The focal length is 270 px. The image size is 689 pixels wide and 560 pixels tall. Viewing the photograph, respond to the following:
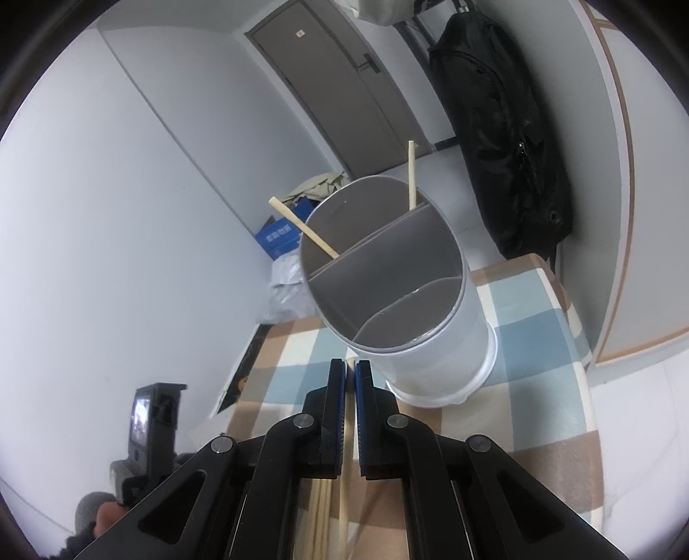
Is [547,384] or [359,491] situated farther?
[359,491]

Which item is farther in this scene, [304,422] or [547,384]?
[547,384]

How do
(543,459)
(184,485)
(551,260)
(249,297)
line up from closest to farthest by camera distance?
(184,485) → (543,459) → (551,260) → (249,297)

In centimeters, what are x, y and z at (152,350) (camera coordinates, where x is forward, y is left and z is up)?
(80.7, 77.6, -20.5)

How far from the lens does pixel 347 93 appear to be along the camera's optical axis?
1805 millimetres

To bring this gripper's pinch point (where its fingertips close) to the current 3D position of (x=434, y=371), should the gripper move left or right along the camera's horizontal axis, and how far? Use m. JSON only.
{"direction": "right", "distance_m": 0.060}

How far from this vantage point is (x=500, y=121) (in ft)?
0.814

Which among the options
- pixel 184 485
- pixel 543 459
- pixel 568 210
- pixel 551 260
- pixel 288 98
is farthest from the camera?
pixel 288 98

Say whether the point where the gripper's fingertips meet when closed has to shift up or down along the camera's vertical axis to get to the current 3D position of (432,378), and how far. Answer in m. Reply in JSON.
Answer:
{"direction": "down", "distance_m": 0.024}

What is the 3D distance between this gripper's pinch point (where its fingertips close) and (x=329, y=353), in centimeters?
23.1

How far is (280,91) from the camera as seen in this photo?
1797 mm

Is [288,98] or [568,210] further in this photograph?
[288,98]

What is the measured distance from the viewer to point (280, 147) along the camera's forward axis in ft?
5.664

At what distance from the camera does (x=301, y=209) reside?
1.326 metres

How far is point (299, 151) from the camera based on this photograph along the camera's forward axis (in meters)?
1.917

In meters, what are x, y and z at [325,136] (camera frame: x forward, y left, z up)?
(2.129, 0.229, 1.505)

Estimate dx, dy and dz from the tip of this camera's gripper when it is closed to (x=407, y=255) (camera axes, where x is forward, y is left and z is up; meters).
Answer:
(0.061, -0.041, 0.067)

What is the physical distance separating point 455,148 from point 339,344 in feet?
7.226

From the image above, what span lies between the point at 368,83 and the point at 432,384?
2.423 meters

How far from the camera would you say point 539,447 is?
0.474 feet

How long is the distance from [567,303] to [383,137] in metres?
2.302

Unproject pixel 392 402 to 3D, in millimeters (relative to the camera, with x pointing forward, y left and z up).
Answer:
(94, -16, -40)

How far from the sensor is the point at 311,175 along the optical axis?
6.558 feet

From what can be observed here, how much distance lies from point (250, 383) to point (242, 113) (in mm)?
1863

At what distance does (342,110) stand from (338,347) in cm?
236.0

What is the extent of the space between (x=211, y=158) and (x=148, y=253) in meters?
0.676

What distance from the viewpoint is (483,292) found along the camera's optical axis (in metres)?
0.286
